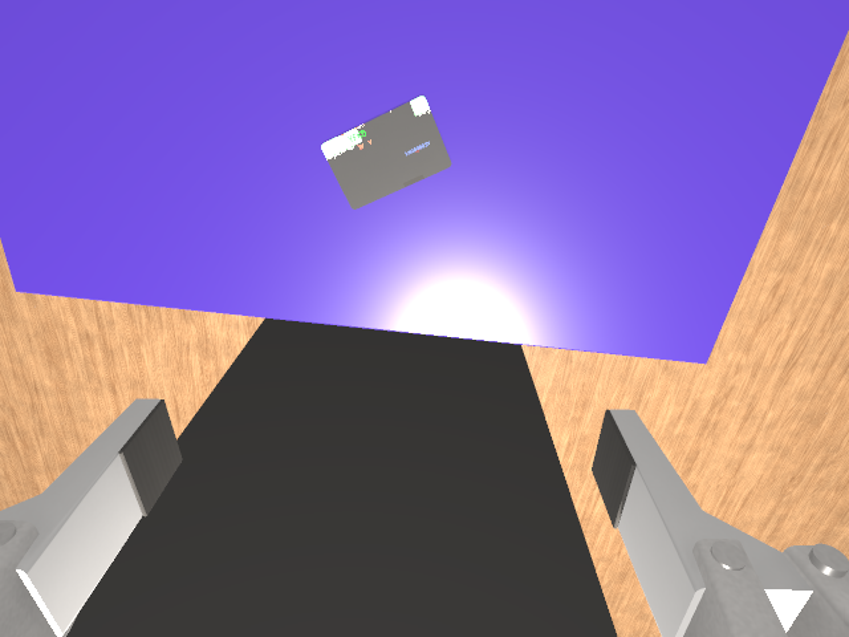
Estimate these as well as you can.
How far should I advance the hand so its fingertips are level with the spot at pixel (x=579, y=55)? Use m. 0.297
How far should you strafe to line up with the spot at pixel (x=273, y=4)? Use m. left by 0.099
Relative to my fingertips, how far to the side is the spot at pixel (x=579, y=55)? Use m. right by 0.110
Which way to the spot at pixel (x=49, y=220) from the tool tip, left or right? left
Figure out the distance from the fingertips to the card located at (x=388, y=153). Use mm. 295
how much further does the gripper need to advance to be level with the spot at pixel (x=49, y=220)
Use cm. 29.2
